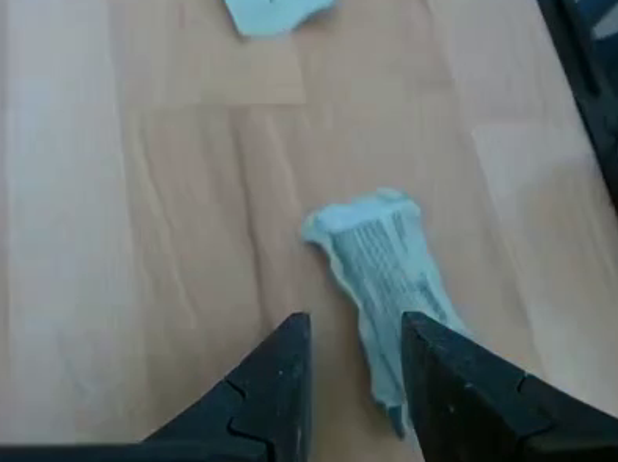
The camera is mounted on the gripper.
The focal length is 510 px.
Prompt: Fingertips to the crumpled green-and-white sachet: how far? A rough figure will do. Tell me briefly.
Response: approx 1 centimetre

